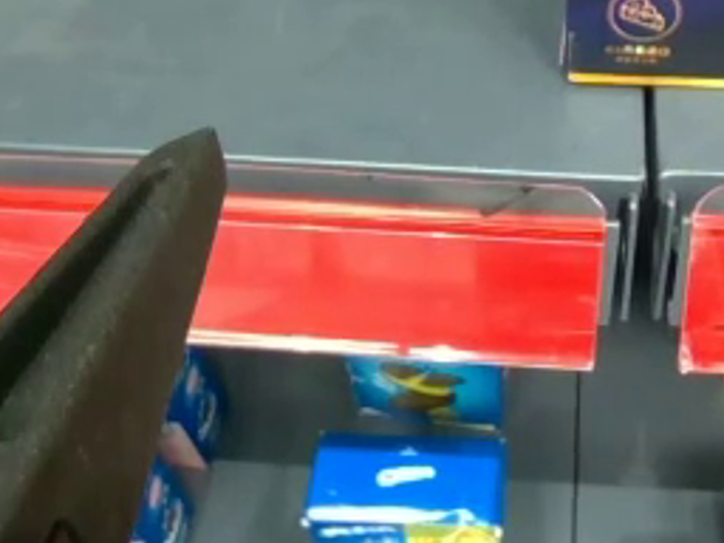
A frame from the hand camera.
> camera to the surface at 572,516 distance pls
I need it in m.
0.567 m
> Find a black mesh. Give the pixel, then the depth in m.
no black mesh in view
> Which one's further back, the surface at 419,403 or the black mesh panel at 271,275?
not in the image
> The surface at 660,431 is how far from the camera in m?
0.586 m
